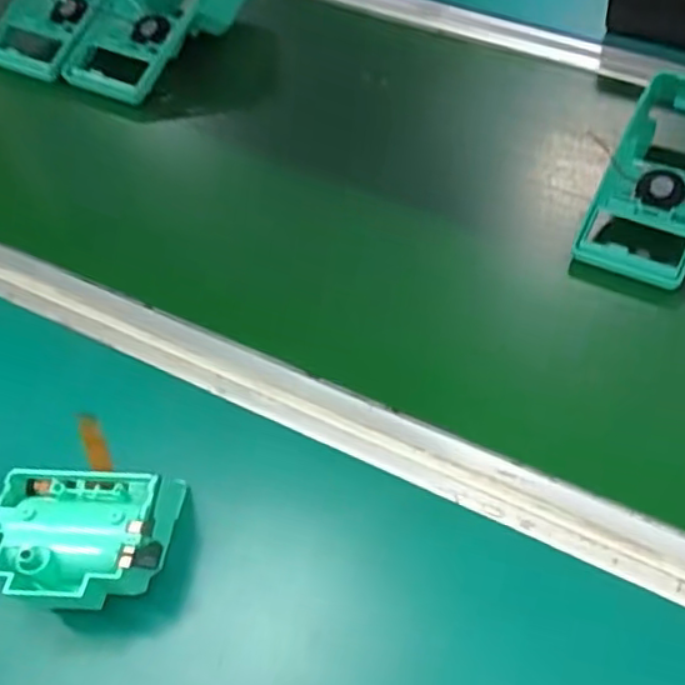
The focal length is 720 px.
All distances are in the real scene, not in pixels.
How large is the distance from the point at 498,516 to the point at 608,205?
0.260 meters

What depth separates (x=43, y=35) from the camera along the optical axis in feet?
2.482

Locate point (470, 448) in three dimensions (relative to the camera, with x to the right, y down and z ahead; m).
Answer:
(0.077, 0.064, 0.408)

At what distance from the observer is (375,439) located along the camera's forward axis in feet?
1.360

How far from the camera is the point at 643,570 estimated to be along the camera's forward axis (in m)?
0.337

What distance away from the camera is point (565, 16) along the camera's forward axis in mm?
871

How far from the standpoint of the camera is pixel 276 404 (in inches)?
17.47

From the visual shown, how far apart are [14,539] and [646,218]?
43.2cm

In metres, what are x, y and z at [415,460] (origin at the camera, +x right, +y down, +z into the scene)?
(0.044, 0.070, 0.401)

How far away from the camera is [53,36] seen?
0.754 metres

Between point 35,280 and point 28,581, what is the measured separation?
0.244 meters

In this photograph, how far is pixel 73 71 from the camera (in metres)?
0.708

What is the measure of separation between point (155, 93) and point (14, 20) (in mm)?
162

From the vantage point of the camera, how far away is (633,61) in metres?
0.668

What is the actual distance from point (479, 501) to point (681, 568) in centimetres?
11.2

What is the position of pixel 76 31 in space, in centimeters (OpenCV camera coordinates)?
(-21.3, -25.1, 72.2)

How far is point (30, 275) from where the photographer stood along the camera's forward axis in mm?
543
